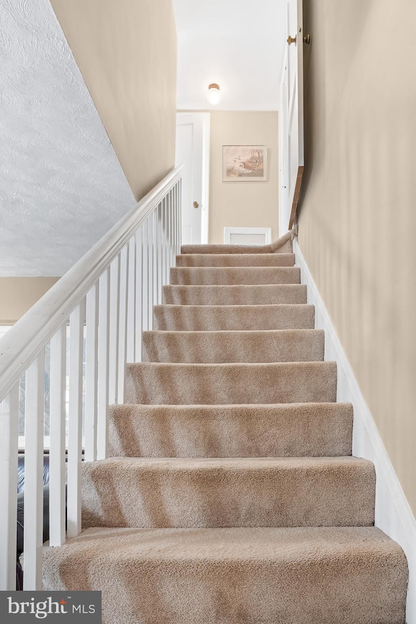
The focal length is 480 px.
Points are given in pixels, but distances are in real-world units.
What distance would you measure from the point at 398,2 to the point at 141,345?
1495 mm

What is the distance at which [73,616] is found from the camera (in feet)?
3.37

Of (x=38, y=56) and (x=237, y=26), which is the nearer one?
(x=38, y=56)

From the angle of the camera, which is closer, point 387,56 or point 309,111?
point 387,56

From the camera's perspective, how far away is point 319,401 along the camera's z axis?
186cm

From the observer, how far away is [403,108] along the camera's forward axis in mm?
1220

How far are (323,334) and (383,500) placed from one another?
0.92m

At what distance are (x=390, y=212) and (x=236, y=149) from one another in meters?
4.32

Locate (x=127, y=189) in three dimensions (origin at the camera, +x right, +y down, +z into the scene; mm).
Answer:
(-358, -544, 2127)

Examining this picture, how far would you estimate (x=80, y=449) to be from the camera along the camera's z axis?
1335 millimetres

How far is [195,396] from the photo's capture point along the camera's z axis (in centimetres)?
185

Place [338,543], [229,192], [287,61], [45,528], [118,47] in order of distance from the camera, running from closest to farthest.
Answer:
1. [338,543]
2. [45,528]
3. [118,47]
4. [287,61]
5. [229,192]

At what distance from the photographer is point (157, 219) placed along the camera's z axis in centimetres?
262

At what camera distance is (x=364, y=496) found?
138 centimetres

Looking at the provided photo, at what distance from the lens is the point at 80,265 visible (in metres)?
1.35

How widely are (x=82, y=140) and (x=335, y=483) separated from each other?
1.39 m

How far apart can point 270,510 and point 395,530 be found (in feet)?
1.10

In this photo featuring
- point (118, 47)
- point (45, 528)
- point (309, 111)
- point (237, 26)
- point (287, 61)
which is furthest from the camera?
point (237, 26)

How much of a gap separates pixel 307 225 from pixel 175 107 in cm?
160

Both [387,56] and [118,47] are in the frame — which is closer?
[387,56]

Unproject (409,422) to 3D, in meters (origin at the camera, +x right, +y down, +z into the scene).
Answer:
(0.49, 0.27, 1.18)

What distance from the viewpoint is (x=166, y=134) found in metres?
3.23

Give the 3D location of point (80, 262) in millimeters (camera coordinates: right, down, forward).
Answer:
(-364, -143, 1371)
